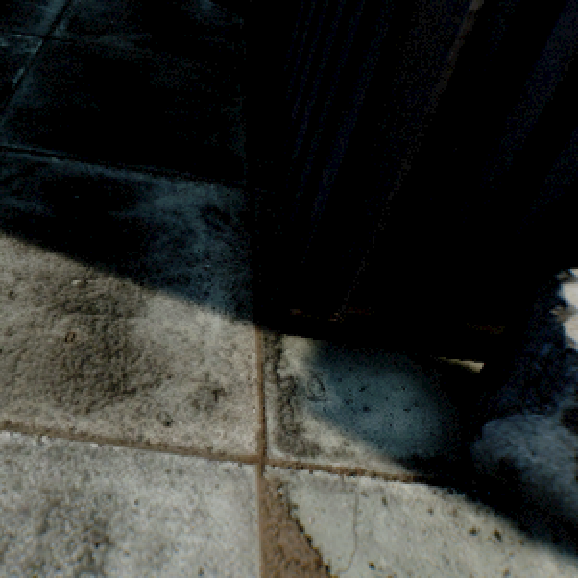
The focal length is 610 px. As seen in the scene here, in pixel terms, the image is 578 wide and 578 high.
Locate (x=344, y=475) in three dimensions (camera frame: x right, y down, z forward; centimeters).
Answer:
(21, 79, 296)

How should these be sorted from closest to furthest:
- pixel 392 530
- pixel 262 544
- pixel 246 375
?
pixel 262 544 < pixel 392 530 < pixel 246 375

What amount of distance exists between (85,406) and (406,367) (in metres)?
1.69

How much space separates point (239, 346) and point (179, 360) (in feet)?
1.10

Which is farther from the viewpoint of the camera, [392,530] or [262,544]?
[392,530]

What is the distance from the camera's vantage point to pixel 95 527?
248cm

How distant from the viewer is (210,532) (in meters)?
2.60

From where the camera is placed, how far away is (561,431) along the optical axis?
9.23 ft

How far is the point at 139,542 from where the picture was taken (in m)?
2.49

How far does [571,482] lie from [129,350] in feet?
6.61

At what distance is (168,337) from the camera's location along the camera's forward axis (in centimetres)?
320

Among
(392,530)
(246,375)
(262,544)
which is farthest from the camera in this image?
(246,375)

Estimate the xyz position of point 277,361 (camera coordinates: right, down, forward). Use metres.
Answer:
(-0.09, 0.35, 3.29)

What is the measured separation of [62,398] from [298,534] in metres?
1.16

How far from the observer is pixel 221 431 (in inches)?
115

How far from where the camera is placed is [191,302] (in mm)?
3410

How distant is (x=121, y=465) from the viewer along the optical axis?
8.77ft

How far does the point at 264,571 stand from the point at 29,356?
1.38 metres

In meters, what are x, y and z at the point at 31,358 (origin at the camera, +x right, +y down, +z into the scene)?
(-1.24, 0.32, 2.89)

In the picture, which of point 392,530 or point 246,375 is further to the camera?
point 246,375

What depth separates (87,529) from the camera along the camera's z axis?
246 centimetres

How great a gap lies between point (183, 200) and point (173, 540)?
2156mm
